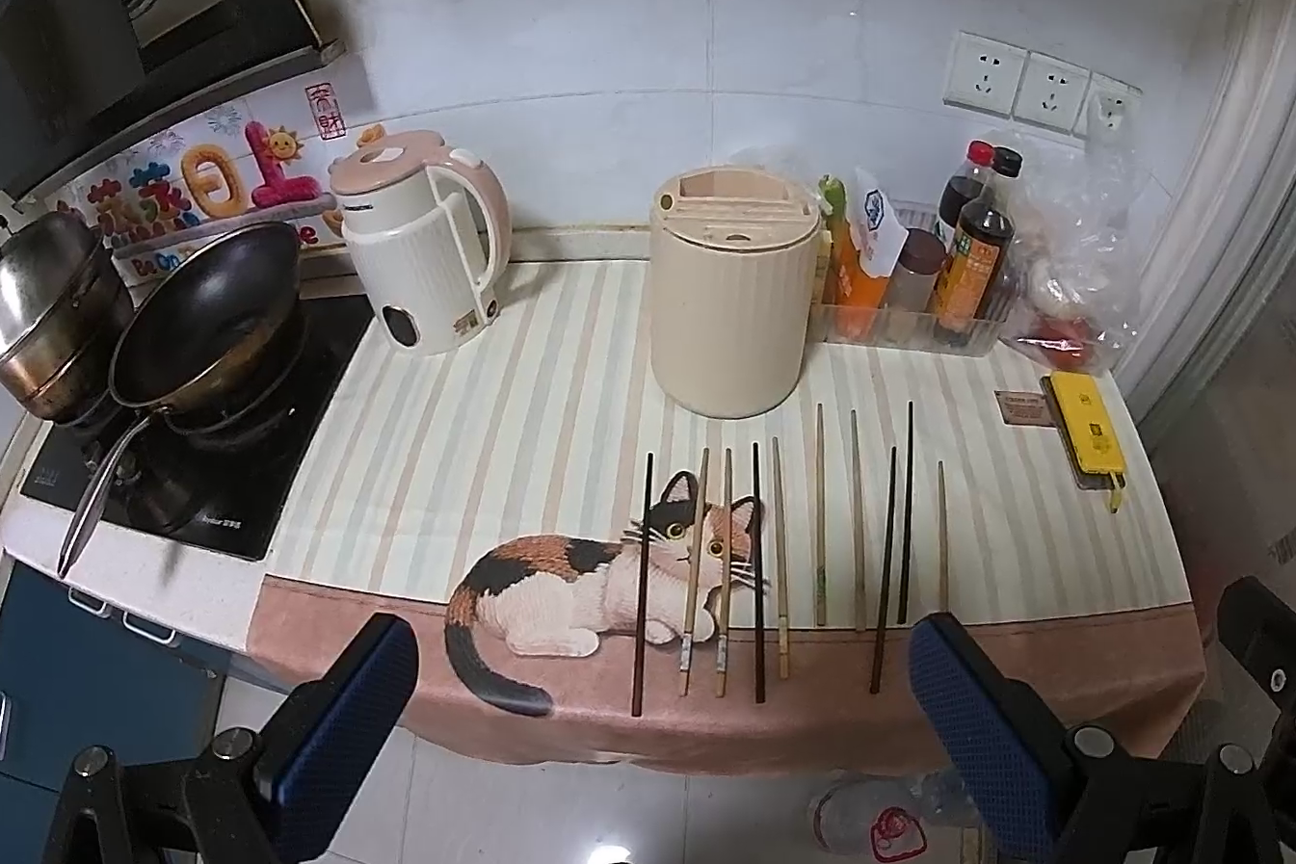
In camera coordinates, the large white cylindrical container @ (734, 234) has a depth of 44.3 cm.
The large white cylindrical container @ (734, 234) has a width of 14.1 cm.
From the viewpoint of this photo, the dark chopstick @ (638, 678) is 43.7 cm away.
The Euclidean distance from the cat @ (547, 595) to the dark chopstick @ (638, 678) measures 10.7 cm.
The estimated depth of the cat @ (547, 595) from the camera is 48.5 cm.
